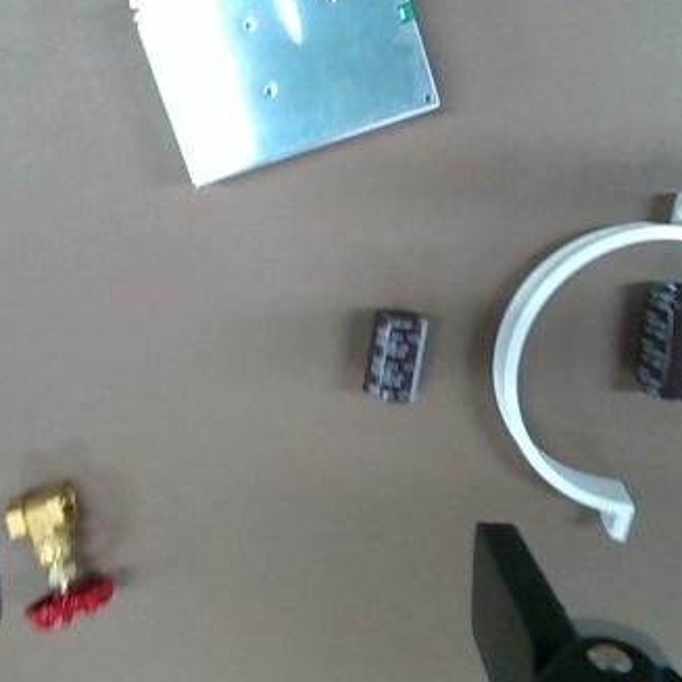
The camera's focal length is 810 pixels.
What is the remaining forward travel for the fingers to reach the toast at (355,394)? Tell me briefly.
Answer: I can't find the toast in this picture.
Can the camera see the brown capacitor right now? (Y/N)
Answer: Y
